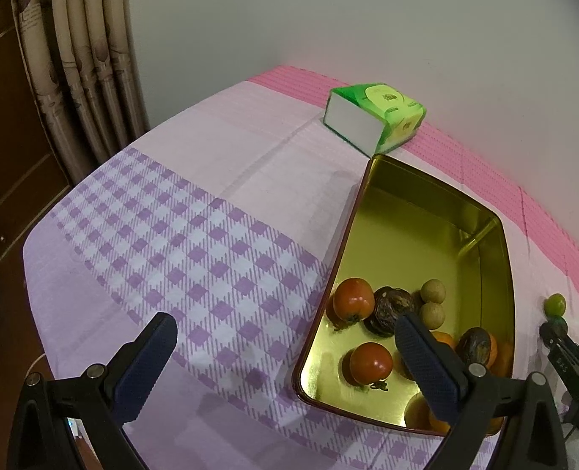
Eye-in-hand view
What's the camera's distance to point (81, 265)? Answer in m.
0.184m

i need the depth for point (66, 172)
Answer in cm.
71.5cm

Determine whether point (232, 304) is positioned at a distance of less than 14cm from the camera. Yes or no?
no

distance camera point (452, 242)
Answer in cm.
25.5cm

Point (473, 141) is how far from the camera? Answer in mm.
385mm

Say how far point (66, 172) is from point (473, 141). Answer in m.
1.263m

